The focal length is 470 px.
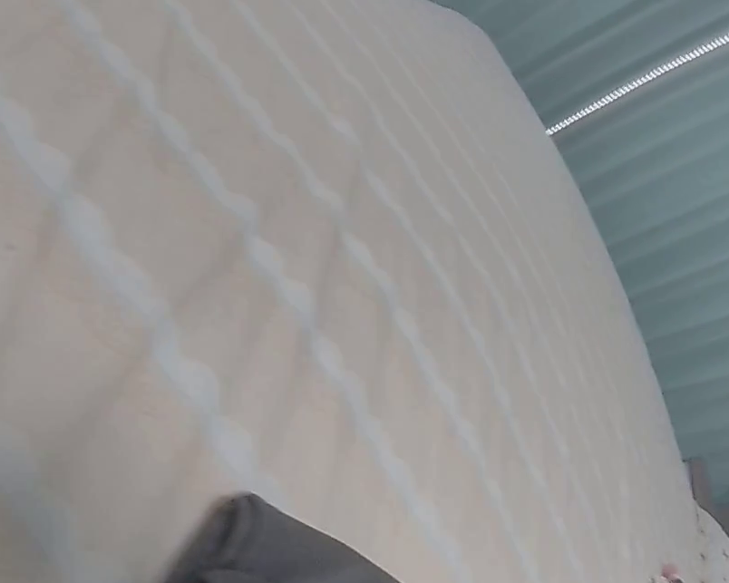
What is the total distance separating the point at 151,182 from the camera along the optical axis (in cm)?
20.5

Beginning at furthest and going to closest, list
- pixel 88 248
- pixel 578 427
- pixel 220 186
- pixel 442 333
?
pixel 578 427 > pixel 442 333 > pixel 220 186 > pixel 88 248

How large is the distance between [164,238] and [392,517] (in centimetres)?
18.0

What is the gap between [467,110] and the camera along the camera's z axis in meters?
0.670

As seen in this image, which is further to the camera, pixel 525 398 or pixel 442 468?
pixel 525 398

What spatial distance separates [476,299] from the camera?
0.411 meters

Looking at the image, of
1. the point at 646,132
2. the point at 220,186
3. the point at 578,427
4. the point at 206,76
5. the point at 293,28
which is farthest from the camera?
the point at 646,132

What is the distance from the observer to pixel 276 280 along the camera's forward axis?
238 millimetres

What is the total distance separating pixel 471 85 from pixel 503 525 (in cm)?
68.1

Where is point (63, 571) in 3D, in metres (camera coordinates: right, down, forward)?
(-0.092, 0.083, 0.108)

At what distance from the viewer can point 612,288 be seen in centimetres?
105.9

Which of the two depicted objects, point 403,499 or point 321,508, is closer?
point 321,508

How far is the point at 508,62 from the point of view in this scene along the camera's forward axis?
146.1 centimetres

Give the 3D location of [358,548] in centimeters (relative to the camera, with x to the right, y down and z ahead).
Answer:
(0.0, 12.3, 20.6)

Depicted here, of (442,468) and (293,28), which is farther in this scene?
(293,28)

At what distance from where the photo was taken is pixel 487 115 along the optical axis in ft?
2.445

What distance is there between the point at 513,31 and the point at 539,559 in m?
1.507

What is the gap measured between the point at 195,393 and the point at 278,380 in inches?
1.80

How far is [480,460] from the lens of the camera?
323mm

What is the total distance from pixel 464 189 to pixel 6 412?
468mm

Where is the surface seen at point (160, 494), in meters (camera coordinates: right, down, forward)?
(-0.072, 0.070, 0.146)

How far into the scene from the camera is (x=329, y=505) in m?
0.204

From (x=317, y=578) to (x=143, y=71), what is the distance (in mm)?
268
